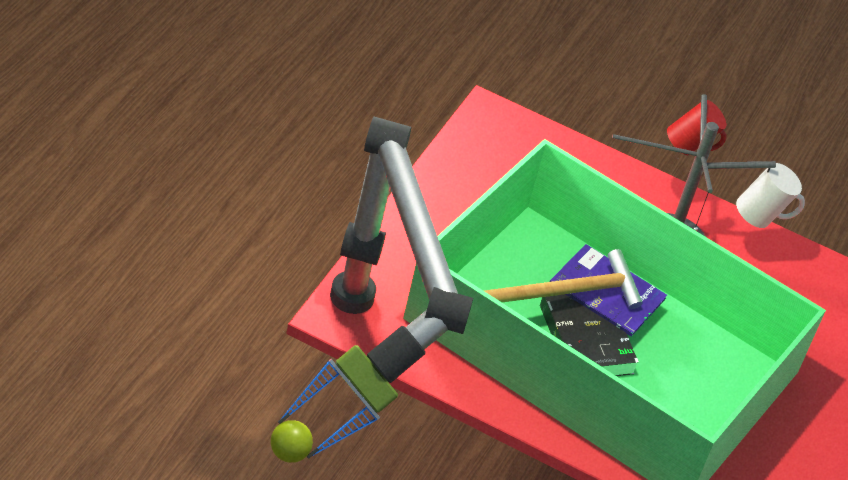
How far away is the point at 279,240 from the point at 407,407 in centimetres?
53.2

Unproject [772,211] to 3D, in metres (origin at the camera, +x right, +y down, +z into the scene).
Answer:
(0.637, -0.052, 3.843)

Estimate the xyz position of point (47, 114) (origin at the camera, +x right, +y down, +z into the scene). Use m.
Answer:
(-0.873, -0.291, 4.871)

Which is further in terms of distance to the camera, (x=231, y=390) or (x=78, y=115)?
(x=78, y=115)

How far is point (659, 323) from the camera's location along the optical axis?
12.504 ft

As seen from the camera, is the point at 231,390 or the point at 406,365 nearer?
the point at 406,365

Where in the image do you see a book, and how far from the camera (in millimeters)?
[610,297], 3776 millimeters

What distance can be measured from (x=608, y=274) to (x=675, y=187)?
1.257 ft

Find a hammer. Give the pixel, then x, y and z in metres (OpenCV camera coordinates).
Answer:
[578, 285], at (0.274, 0.081, 3.722)

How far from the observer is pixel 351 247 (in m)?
3.607

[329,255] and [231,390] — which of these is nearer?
[231,390]

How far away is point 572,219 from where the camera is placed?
3.910 m

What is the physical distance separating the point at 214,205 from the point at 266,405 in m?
0.582

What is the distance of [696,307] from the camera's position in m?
3.840

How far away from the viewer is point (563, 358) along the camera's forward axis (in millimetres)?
3523

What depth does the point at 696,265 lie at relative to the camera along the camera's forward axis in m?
3.783

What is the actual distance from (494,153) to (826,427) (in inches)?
32.88

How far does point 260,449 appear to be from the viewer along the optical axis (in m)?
4.303

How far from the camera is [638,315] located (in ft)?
12.329
